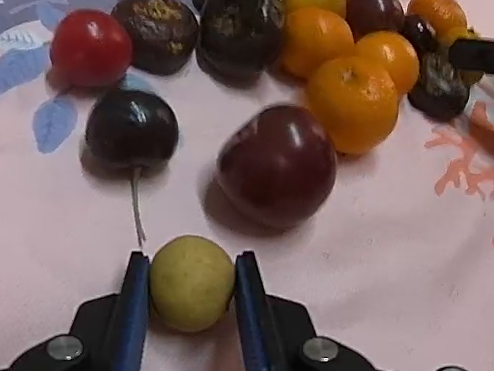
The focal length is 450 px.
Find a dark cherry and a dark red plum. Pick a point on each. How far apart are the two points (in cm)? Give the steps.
Dark cherry: at (132, 129), depth ≈ 14.1 cm
Dark red plum: at (278, 165), depth ≈ 13.2 cm
Difference in the image plane ≈ 4.6 cm
Depth difference = 14.1 − 13.2 = 0.9 cm
Distance = √(difference in the image plane² + depth difference²) = √(4.6² + 0.9²) = 4.7 cm
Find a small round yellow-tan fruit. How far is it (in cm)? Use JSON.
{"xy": [190, 294], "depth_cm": 10.7}
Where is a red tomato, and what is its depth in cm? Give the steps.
Position in the image: (90, 47)
Edges: (49, 51), (132, 51)
Size in the image = 132 − 49 = 83 px
Physical size ≈ 3.2 cm
Distance = focal length × physical size / size in the image = 450 × 3.2 / 83 = 17.3 cm
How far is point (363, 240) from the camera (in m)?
0.16
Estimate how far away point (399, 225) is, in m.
0.16
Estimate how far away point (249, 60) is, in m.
0.18
